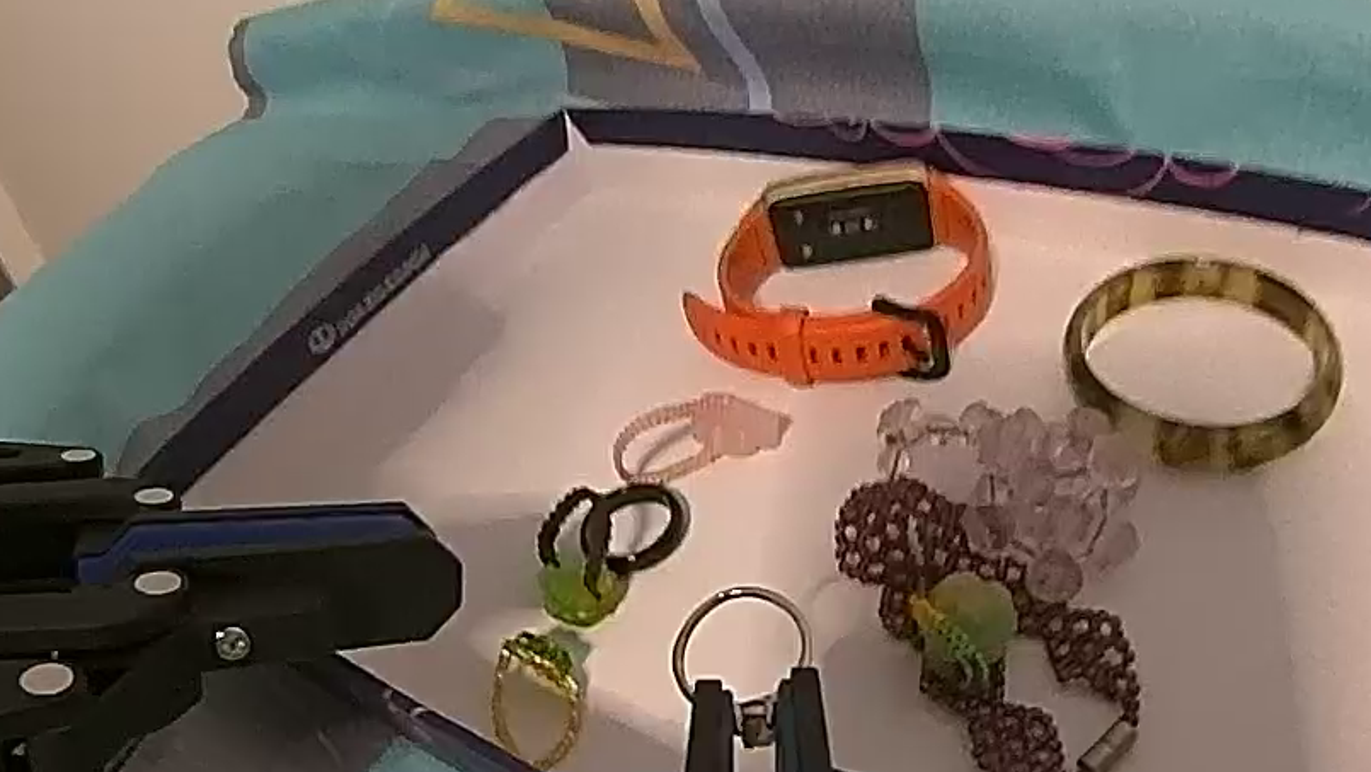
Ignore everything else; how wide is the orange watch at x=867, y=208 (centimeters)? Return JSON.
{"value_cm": 6.7}
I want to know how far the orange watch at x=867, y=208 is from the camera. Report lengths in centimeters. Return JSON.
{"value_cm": 25.8}
